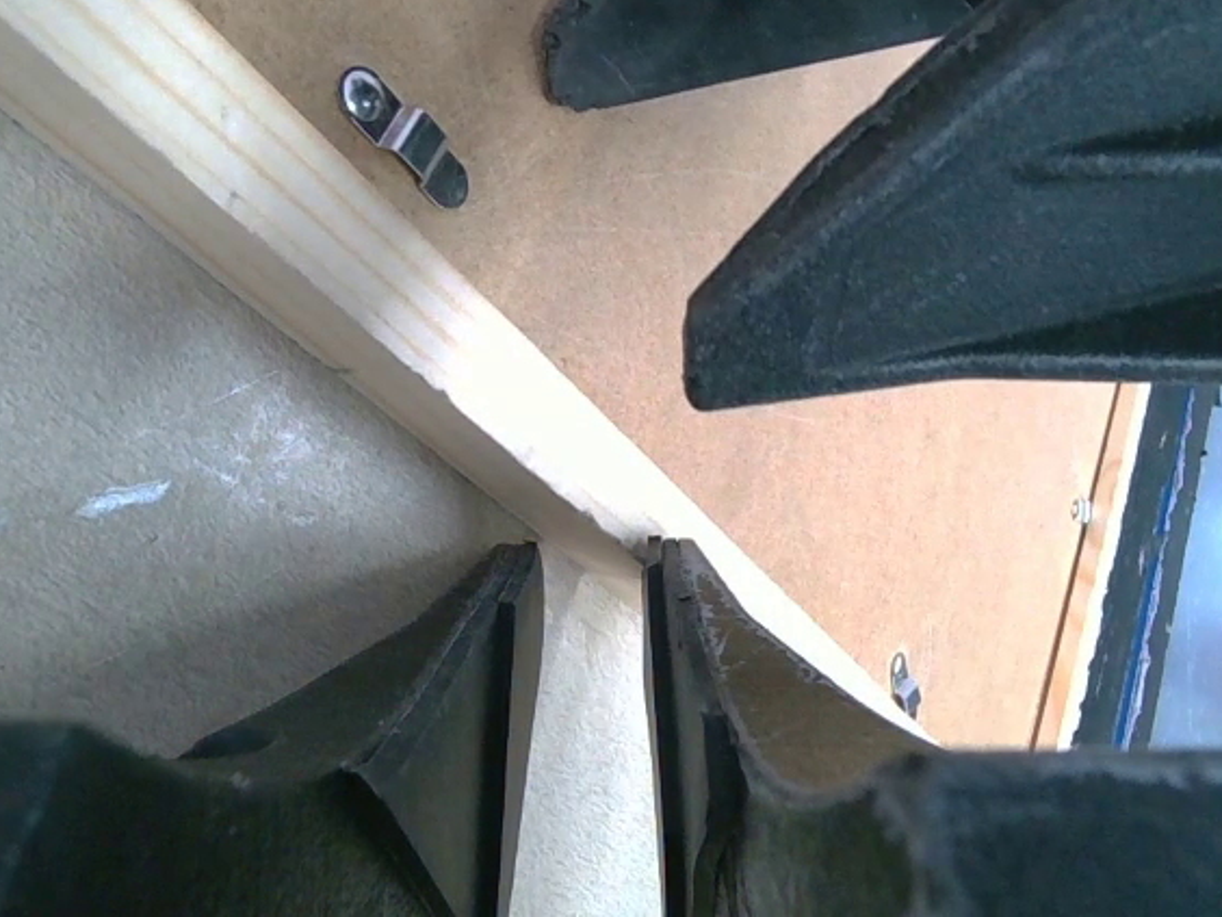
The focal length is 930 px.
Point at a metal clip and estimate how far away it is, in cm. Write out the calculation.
Position in the image: (395, 124)
Endpoints: (345, 76), (466, 193)
Span in pixels = √((466 - 345)² + (193 - 76)²) = 168 px
Physical span ≈ 2.2 cm
Distance from the camera = focal length · physical span / span in pixels = 930 · 2.2 / 168 = 12.2 cm
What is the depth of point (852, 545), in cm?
22.1
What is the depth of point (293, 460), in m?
0.122
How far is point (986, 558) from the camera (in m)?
0.283
